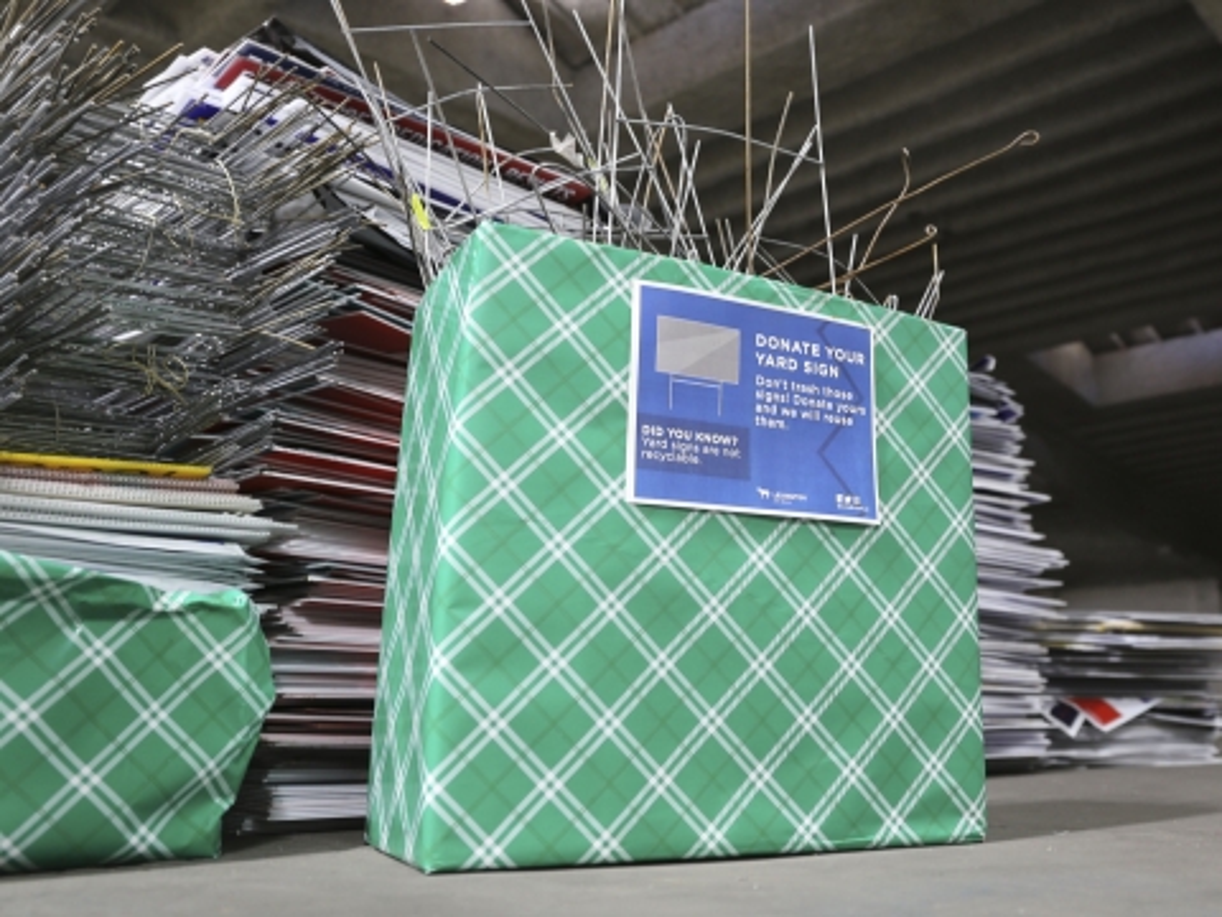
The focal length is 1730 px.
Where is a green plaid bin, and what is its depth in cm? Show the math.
Location: (660, 602)
Opposite edges: (406, 439), (981, 806)
Apparent size = sqrt((981 - 406)^2 + (806 - 439)^2) = 682 px
Actual size ≈ 66.7 cm
Depth = focal length * actual size / apparent size = 1730 * 66.7 / 682 = 169.2 cm
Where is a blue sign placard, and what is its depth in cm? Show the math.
Location: (749, 408)
Opposite edges: (632, 352), (877, 469)
Apparent size = sqrt((877 - 632)^2 + (469 - 352)^2) = 272 px
Actual size ≈ 27.8 cm
Depth = focal length * actual size / apparent size = 1730 * 27.8 / 272 = 176.8 cm
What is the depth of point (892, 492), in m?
1.832
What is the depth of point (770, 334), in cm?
180.1
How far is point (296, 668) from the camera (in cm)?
191.6
